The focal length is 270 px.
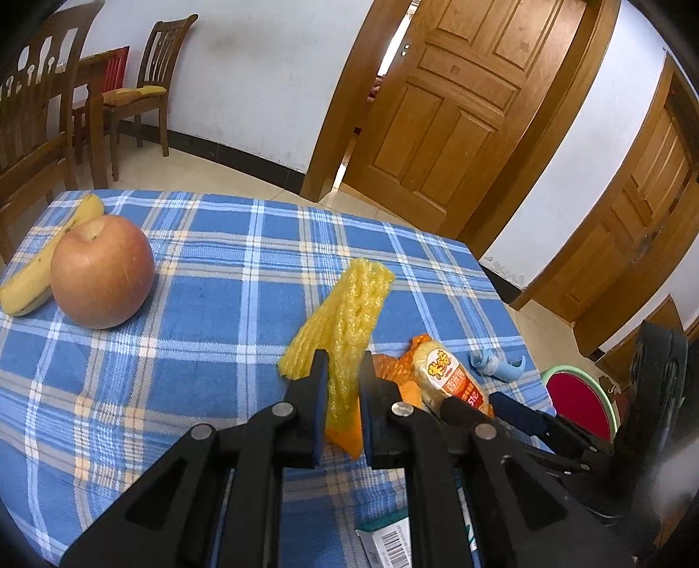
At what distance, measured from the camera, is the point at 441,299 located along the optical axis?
0.260m

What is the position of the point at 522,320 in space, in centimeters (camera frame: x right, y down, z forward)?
(104.8, 18.3, 134.0)

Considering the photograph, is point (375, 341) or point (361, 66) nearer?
point (375, 341)

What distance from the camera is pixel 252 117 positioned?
3.666 feet

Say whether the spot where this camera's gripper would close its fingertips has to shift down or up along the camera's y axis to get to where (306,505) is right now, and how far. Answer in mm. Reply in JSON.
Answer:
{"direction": "down", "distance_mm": 78}

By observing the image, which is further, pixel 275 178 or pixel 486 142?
pixel 275 178

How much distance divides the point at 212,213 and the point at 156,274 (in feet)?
0.287

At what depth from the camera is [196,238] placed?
0.653 ft

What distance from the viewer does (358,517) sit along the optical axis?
108 mm

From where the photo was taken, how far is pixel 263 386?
0.477ft

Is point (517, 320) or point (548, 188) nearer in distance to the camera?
point (548, 188)

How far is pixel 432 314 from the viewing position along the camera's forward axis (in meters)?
0.240

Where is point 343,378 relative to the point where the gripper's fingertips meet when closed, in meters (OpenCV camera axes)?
(-0.001, 0.002, -0.022)

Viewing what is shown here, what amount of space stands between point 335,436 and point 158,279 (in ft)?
0.524

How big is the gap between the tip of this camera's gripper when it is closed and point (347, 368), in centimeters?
2.3

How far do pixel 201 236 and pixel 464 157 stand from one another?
1398 millimetres

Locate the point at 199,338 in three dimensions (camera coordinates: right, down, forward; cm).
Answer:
(-9.1, 3.1, 14.8)

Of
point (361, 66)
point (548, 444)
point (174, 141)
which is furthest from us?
point (174, 141)

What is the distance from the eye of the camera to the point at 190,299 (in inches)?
6.41

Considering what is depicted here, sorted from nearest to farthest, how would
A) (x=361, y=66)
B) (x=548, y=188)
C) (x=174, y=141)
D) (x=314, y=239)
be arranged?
1. (x=314, y=239)
2. (x=361, y=66)
3. (x=548, y=188)
4. (x=174, y=141)

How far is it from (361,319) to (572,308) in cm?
223.1

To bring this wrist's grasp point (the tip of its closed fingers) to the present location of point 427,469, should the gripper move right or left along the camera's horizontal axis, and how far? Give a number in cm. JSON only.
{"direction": "right", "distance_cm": 1.9}

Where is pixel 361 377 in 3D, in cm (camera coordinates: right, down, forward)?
(0.6, 3.3, 9.7)

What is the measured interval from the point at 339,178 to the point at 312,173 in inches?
14.97

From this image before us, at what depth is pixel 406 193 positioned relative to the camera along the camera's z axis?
4.769ft

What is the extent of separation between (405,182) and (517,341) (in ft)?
4.459

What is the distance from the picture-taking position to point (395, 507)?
0.384 ft
